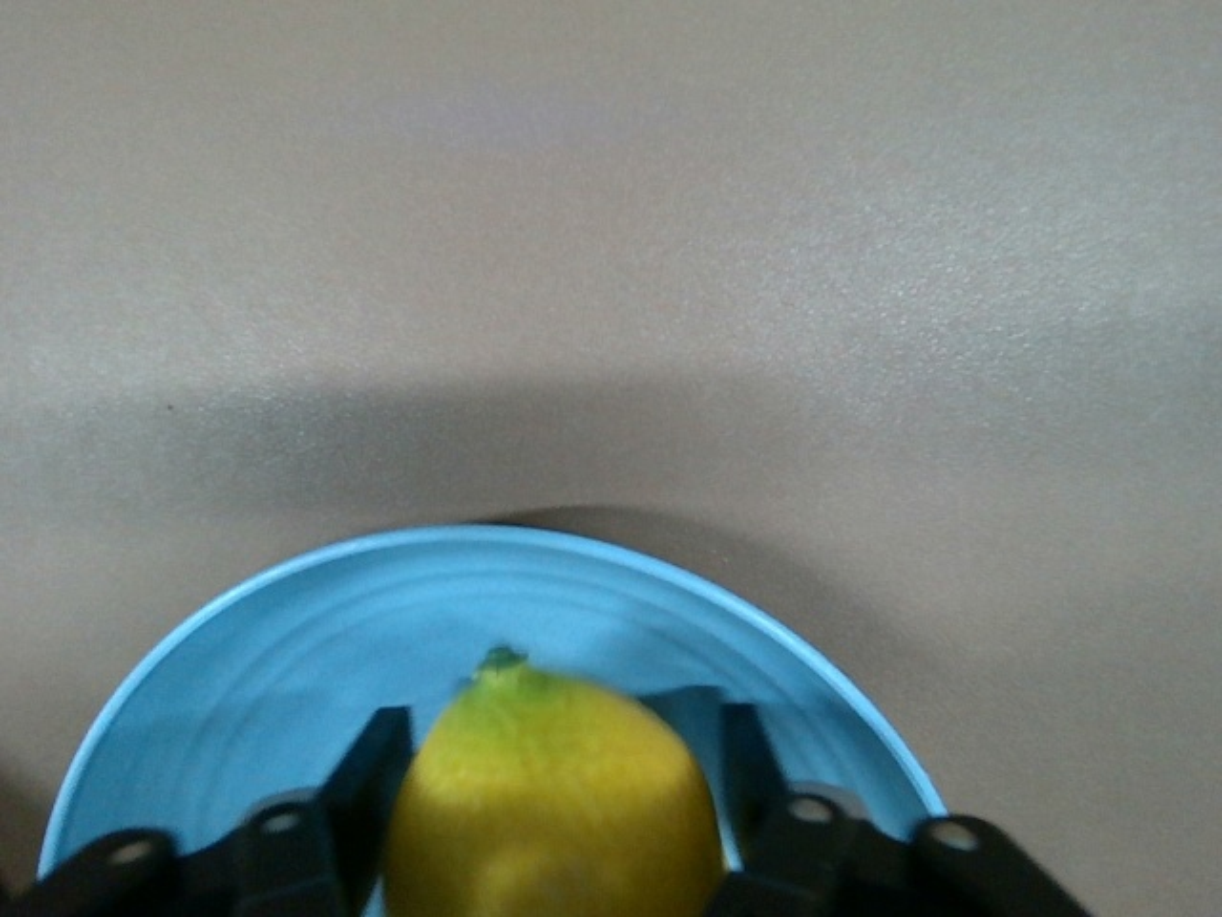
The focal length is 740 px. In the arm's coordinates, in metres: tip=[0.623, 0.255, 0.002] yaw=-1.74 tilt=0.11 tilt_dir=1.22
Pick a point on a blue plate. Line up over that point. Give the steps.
Blue plate: pixel (289, 652)
Going straight down, the gripper lands at: (566, 730)
Gap right in the image ~ -0.064 m
Gap up in the image ~ 0.017 m
Image right, in the arm's axes = (cos(yaw), sin(yaw)) = (cos(-1.74), sin(-1.74)) = (-0.168, -0.986)
Image up, in the arm's axes = (-sin(yaw), cos(yaw)) = (0.986, -0.168)
Move = gap right * image right + gap up * image up = -0.064 * (-0.168, -0.986) + 0.017 * (0.986, -0.168) = (0.028, 0.060) m
Target = tip + move = (0.623, 0.255) + (0.028, 0.060) = (0.651, 0.315) m
Distance to move = sqrt(0.028**2 + 0.060**2) = 0.066 m
Lined up to begin with (within 0.02 m)? 0.066 >= 0.02, so no
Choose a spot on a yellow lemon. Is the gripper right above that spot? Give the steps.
Yellow lemon: pixel (554, 814)
Going straight down, the gripper lands at: (566, 730)
Gap right in the image ~ 0.006 m
Gap up in the image ~ 0.008 m (measured in the arm's xy plane; from this camera angle, the point appears below the landing spot)
Image right, in the arm's axes = (cos(yaw), sin(yaw)) = (cos(-1.74), sin(-1.74)) = (-0.168, -0.986)
Image up, in the arm's axes = (-sin(yaw), cos(yaw)) = (0.986, -0.168)
Move = gap right * image right + gap up * image up = 0.006 * (-0.168, -0.986) + 0.008 * (0.986, -0.168) = (0.007, -0.007) m
Target = tip + move = (0.623, 0.255) + (0.007, -0.007) = (0.630, 0.248) m
Distance to move = sqrt(0.007**2 + (-0.007)**2) = 0.010 m
Lined up (within 0.02 m)? 0.010 < 0.02, so yes
